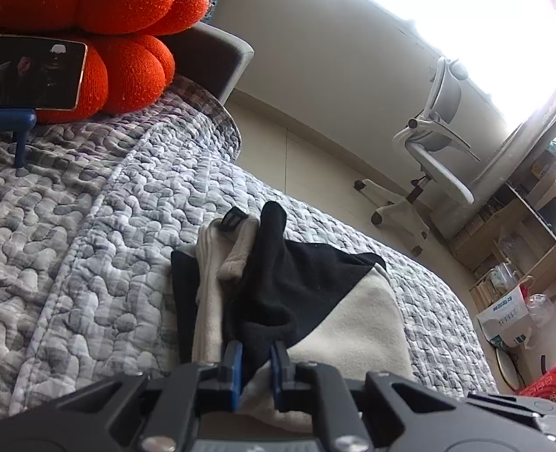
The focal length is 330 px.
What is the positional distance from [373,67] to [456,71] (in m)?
0.572

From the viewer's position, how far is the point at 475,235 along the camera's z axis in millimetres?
2155

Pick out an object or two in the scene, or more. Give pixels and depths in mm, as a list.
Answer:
- grey quilted bedspread (39, 244): 210 mm
- orange cushion (96, 15): 282 mm
- phone (6, 72): 206 mm

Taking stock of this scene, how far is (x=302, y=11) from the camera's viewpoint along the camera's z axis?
175.9cm

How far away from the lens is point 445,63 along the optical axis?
1511 mm

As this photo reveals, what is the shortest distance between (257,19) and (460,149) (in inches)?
60.88

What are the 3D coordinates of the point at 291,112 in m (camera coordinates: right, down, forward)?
(0.098, -0.773, 2.146)

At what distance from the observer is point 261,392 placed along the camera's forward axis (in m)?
0.130

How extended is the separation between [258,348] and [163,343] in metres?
0.078

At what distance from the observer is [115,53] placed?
13.96 inches

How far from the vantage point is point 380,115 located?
212.6cm

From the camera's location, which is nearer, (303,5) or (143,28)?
(143,28)

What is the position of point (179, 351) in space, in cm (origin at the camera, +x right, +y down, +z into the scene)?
(-6.3, 8.0, 19.2)

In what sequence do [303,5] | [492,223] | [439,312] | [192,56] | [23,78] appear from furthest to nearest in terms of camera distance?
1. [492,223]
2. [303,5]
3. [192,56]
4. [439,312]
5. [23,78]

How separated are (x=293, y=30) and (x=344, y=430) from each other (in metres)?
2.201

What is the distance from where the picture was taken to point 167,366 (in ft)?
0.601

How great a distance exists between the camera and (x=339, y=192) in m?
1.828

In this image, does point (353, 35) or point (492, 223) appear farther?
point (492, 223)
